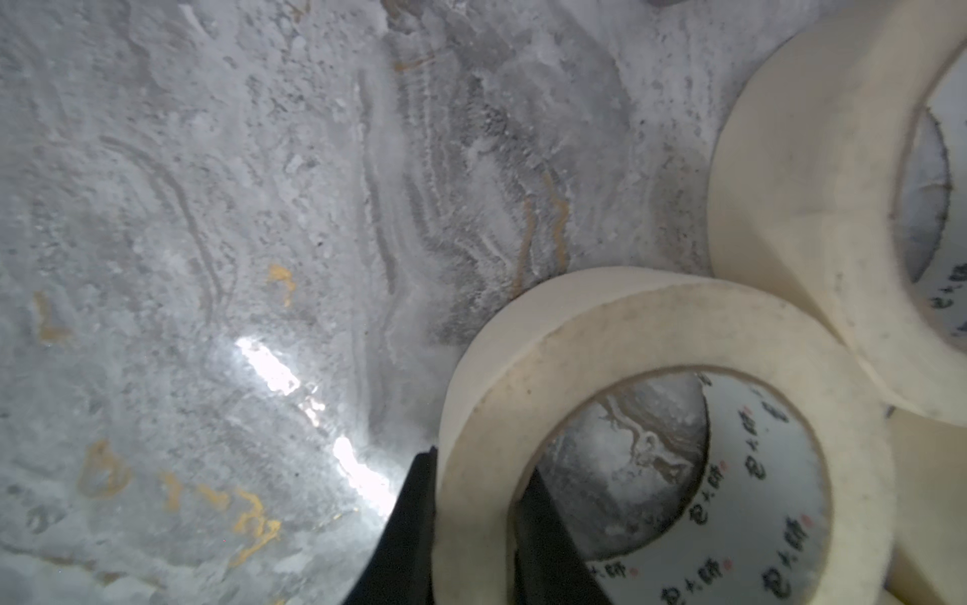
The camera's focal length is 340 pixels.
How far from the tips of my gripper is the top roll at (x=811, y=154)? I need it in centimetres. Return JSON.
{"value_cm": 11.4}

